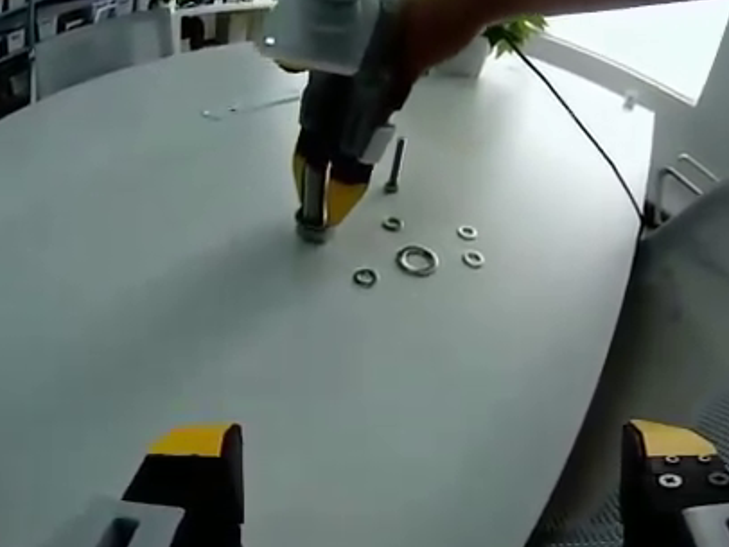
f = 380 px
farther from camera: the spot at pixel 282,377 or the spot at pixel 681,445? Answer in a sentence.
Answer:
That would be the spot at pixel 282,377.
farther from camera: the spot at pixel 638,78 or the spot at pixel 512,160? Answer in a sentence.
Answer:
That would be the spot at pixel 638,78.
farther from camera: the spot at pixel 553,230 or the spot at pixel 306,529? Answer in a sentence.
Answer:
That would be the spot at pixel 553,230.
